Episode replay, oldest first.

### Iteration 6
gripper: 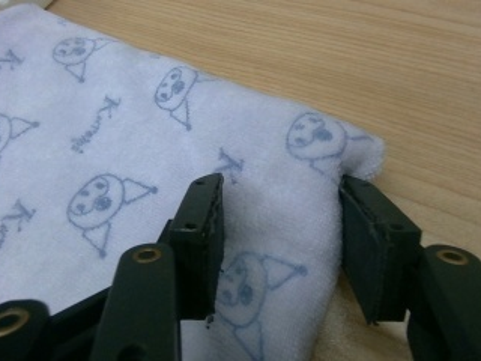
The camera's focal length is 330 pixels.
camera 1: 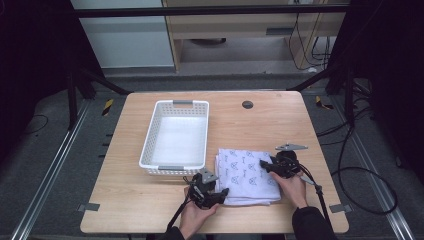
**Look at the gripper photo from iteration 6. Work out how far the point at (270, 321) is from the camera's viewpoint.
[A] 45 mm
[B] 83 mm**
B

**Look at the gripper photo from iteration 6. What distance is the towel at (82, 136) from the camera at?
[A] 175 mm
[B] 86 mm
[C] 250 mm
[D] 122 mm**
D


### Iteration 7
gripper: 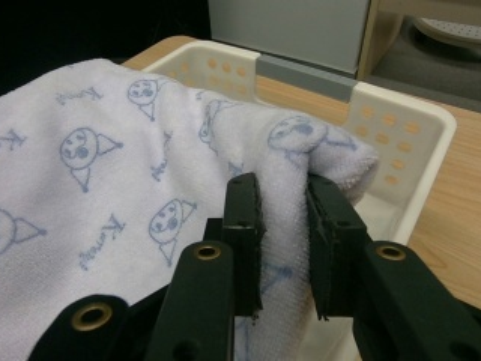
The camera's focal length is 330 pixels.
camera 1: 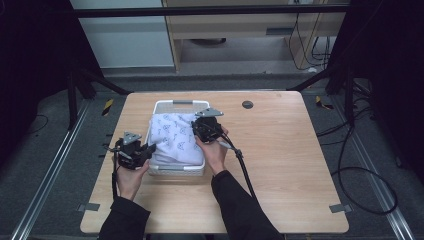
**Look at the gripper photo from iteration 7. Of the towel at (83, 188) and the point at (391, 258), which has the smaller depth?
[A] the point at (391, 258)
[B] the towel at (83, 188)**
A

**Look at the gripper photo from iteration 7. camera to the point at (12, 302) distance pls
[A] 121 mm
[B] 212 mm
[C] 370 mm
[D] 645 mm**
A

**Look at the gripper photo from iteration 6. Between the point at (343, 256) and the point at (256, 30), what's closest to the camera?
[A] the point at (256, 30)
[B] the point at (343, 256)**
B

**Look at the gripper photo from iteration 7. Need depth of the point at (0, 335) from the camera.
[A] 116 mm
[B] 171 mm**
A

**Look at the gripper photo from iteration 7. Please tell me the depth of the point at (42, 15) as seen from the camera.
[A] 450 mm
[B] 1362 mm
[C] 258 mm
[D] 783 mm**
D

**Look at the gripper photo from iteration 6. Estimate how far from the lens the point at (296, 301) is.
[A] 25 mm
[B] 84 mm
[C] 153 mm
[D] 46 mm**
B

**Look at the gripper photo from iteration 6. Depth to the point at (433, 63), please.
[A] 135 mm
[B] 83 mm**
A

